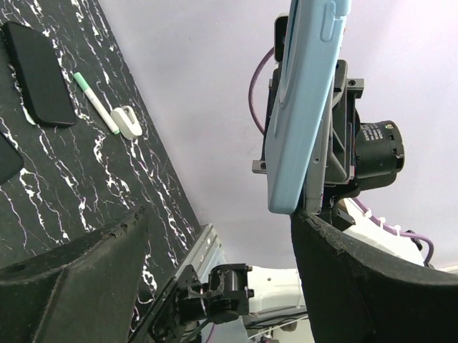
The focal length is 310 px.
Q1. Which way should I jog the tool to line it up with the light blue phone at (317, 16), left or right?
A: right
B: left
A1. A

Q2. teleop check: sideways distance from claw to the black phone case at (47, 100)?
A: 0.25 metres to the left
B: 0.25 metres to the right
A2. A

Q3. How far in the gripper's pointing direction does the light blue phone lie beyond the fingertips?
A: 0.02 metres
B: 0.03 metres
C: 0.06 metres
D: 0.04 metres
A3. A

